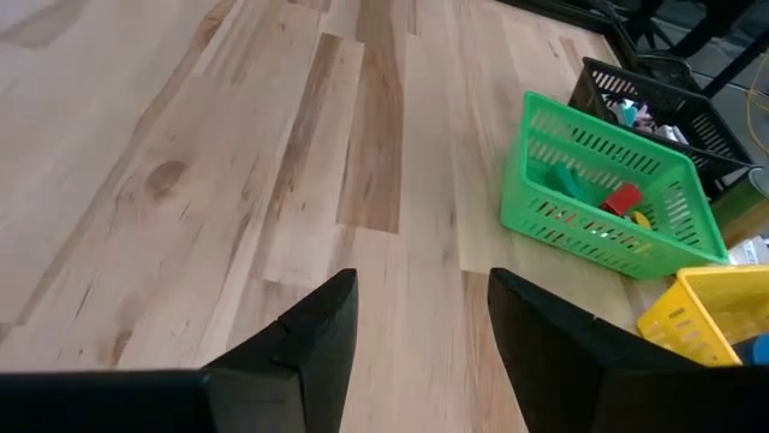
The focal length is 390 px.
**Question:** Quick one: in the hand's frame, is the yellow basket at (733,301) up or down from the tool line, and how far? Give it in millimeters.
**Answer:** down by 107

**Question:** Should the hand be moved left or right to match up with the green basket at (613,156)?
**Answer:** right

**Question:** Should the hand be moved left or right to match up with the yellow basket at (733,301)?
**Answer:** right

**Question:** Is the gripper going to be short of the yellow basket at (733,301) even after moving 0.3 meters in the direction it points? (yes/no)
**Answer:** no

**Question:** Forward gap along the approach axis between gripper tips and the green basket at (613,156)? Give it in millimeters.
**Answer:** 238

